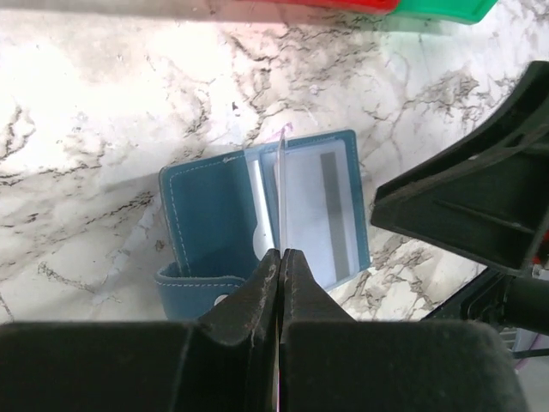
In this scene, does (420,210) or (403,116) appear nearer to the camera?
(420,210)

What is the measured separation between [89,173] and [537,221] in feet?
0.68

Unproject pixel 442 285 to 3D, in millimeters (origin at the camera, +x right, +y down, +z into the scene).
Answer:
(167, 79, 356)

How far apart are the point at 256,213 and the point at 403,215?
0.08 meters

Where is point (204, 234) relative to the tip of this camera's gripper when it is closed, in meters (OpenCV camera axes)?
(-0.040, -0.006, 0.044)

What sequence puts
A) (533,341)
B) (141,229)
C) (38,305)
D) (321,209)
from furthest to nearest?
(533,341), (321,209), (141,229), (38,305)

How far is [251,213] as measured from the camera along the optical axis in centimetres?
20.7

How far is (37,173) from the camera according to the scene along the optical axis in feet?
0.52

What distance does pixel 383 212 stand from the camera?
0.20 metres

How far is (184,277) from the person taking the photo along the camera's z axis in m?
0.19

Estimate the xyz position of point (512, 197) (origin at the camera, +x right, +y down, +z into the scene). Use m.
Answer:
(0.117, -0.004, 0.173)

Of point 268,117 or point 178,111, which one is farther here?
point 268,117

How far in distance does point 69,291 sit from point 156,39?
0.403 feet

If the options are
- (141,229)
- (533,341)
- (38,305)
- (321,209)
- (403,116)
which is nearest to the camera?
(38,305)

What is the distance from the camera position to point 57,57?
16.1 centimetres

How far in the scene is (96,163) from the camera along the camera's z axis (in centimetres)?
17.2

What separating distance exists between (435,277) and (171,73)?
293mm

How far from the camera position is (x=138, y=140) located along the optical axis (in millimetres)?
182

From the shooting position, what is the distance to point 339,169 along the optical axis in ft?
0.81

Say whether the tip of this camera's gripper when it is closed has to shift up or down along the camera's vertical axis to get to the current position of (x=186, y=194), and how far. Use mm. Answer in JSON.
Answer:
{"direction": "up", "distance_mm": 26}

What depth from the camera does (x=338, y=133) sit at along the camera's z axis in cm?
25.1

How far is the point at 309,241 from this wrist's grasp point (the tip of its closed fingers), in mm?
85

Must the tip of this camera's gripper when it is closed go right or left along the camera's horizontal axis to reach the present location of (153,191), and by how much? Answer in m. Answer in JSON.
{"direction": "left", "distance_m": 0.064}

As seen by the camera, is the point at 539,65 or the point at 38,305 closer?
the point at 38,305

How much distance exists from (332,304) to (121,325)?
0.06 m

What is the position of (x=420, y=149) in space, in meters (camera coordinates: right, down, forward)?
(0.129, -0.049, 0.318)

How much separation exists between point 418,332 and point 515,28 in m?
0.51
